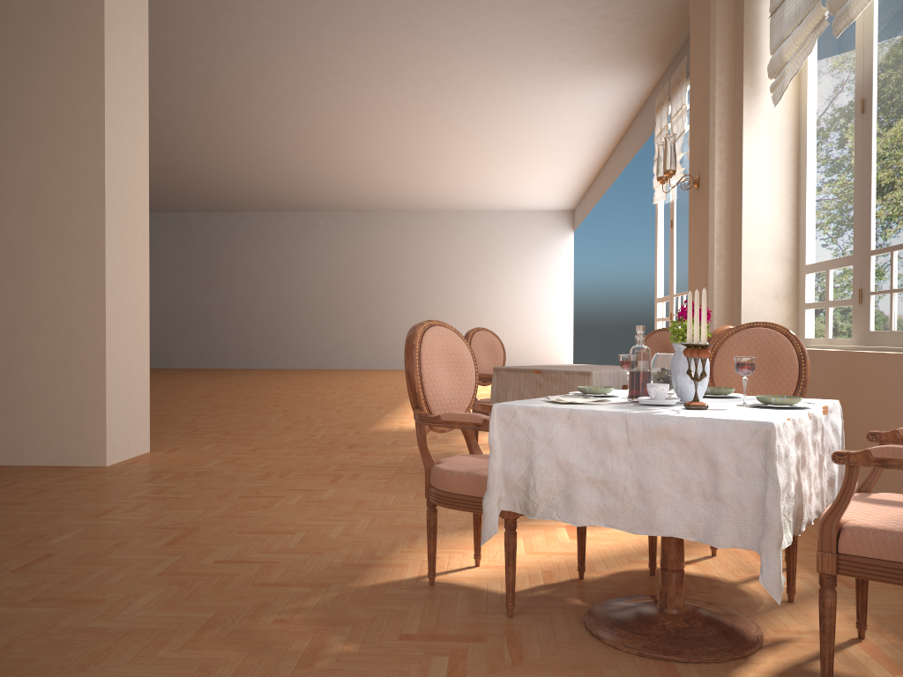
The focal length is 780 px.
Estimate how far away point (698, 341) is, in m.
2.060
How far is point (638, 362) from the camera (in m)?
2.271
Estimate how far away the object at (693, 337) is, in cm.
227.4
